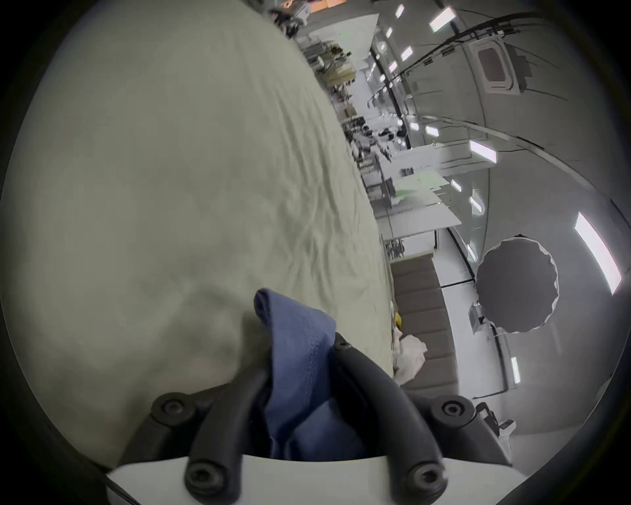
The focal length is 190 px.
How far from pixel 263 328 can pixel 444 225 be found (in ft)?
10.888

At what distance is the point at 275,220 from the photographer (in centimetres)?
15.1

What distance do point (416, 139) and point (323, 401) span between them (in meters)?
7.942

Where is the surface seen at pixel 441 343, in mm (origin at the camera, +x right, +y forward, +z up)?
(729, 838, -527)

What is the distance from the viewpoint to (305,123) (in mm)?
287

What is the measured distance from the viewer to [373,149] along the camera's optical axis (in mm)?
3754

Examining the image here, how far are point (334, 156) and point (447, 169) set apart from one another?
22.247ft

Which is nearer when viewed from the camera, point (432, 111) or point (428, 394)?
point (428, 394)

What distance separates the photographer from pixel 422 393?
2.276 ft

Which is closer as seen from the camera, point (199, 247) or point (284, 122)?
point (199, 247)

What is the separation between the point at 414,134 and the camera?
5.422 m

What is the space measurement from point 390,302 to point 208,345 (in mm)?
927

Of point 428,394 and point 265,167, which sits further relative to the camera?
point 428,394

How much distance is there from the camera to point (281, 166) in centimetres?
17.8

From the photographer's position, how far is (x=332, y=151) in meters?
0.438

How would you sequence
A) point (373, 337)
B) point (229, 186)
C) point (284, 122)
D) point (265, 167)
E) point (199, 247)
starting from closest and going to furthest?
1. point (199, 247)
2. point (229, 186)
3. point (265, 167)
4. point (284, 122)
5. point (373, 337)

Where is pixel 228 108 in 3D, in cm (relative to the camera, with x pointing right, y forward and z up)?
(-7.2, 11.1, 11.8)

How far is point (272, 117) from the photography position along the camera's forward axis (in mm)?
179

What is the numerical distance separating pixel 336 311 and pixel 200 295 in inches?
7.32

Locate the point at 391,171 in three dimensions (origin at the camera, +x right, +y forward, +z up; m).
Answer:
(2.386, 5.250, 2.577)

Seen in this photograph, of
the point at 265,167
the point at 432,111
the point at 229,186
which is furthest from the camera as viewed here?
the point at 432,111

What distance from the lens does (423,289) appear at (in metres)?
1.150

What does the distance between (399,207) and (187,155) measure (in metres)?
4.190
